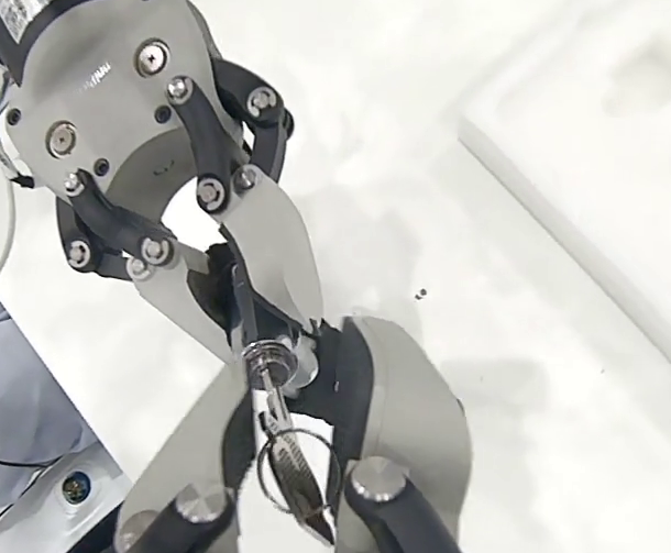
1. Checking: how far is the spot at [360, 297] from my camera right now?
A) 334.2 cm
B) 83.4 cm
C) 41.6 cm
D) 166.9 cm
C
2. How far off is the spot at [209, 515] from the spot at [637, 442]?
A) 17.2 cm
B) 35.2 cm
B
3. I need to know: is the spot at [209, 515] nearer the camera than the spot at [286, 95] is?
A) Yes
B) No
A
